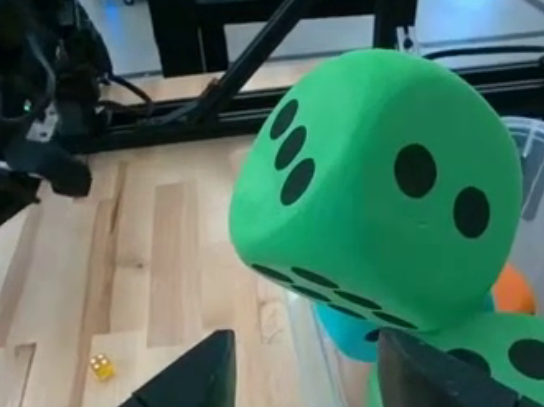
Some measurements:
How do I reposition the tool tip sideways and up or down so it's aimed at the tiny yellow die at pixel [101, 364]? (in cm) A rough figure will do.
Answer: left by 13 centimeters and down by 16 centimeters
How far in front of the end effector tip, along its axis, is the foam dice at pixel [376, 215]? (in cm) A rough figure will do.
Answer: ~6 centimeters
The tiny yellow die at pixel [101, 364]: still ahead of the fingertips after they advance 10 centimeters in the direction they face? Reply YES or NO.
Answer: YES
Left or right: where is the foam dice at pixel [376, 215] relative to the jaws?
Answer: right
